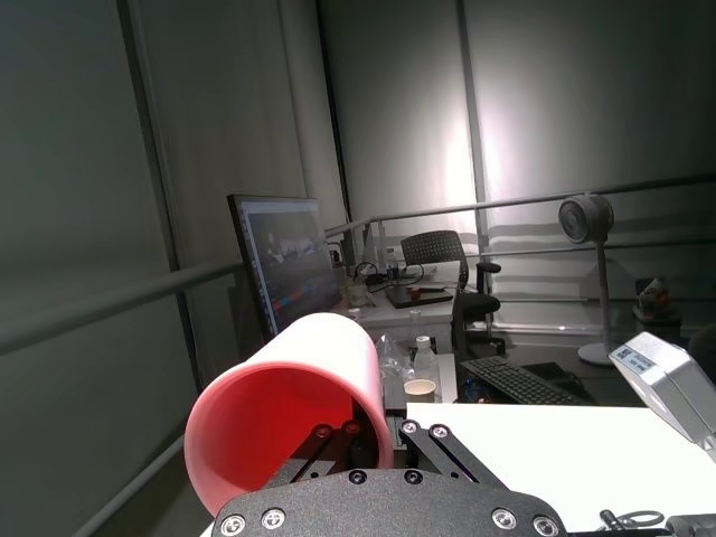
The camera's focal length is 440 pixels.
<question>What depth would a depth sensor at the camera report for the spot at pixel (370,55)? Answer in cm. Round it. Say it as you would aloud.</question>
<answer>Three hundred two centimetres.</answer>
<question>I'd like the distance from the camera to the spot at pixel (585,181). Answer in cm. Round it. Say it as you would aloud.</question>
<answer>Two hundred seventy-four centimetres.</answer>
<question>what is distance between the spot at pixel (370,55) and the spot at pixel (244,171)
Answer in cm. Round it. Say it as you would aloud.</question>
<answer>One hundred seventy-one centimetres.</answer>
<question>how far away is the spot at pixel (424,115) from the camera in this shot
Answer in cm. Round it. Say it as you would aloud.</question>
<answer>Two hundred ninety-eight centimetres.</answer>
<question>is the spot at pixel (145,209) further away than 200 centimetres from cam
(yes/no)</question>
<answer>No.</answer>
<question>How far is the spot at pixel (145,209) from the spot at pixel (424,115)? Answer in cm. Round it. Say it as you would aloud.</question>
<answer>Two hundred twenty-three centimetres.</answer>
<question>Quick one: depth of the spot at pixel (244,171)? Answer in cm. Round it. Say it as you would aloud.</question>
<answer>One hundred eighty-one centimetres.</answer>
